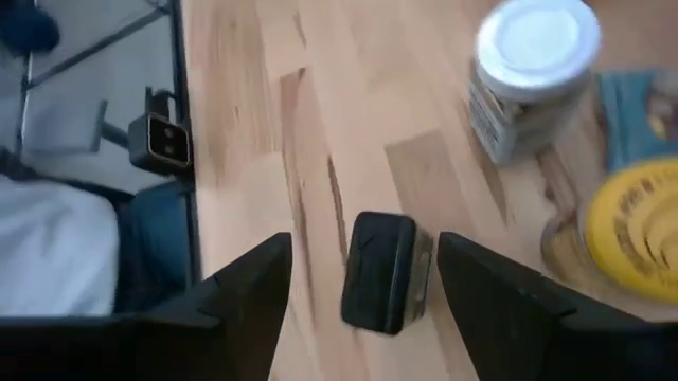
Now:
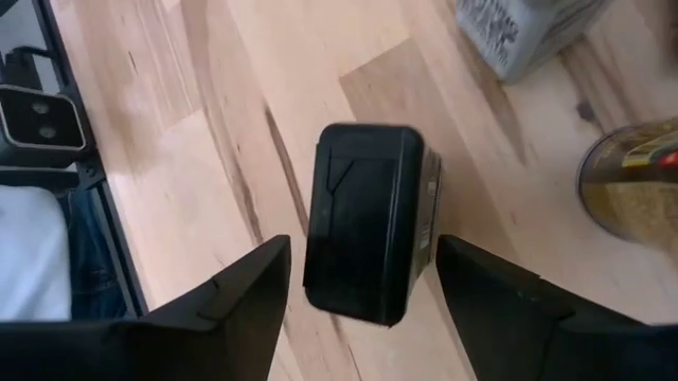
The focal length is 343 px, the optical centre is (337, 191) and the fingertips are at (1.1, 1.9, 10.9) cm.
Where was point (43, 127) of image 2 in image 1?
[168, 145]
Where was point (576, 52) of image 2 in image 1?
[546, 154]
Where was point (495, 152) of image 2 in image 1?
[487, 214]
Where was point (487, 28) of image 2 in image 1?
[485, 130]
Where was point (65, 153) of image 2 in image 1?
[175, 166]
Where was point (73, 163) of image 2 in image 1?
[172, 175]
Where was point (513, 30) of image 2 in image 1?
[496, 135]
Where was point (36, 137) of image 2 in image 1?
[163, 151]
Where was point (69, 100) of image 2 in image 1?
[185, 131]
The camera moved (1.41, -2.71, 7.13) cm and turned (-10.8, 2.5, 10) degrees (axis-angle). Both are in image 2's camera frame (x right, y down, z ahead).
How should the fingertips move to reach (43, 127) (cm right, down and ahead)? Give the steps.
Same point in image 1: (168, 145)
Lens distortion: small
Corrected for the turn = (168, 145) rotated by (10.8, -2.5, -10) degrees = (131, 109)
Parallax in x = 131 - 43 = 88 px
Pixels from centre = 131 - 337 = -206 px
Depth = (focal length · move right - pixels from centre · move ahead) / parallax = (343 · 1.41 - (-206) · 7.13) / 88 = (483.63 - (-1468.78)) / 88 = 1952.41 / 88 = 22.2 cm
Right of the camera ≈ -19.2 cm
Down from the camera ≈ -4.2 cm
From the fingertips = (right, down, depth) - fingertips = (-19.2, -4.2, 22.2) - (1.1, 1.9, 10.9) = (-20.3, -6.1, 11.3) cm
Between the fingers? no
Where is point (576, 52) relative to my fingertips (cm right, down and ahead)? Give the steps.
Same point in image 1: (546, 154)
Lens distortion: small
Corrected for the turn = (546, 154) rotated by (10.8, -2.5, -10) degrees = (520, 53)
Parallax in x = 520 - 576 = -56 px
Pixels from centre = 520 - 337 = 183 px
Depth = (focal length · move right - pixels from centre · move ahead) / parallax = (343 · 1.41 - 183 · 7.13) / (-56) = (483.63 - 1304.79) / (-56) = -821.16 / (-56) = 14.7 cm
Right of the camera ≈ 10.4 cm
Down from the camera ≈ -6.0 cm
From the fingertips = (right, down, depth) - fingertips = (10.4, -6.0, 14.7) - (1.1, 1.9, 10.9) = (9.3, -7.9, 3.8) cm
Between the fingers? no
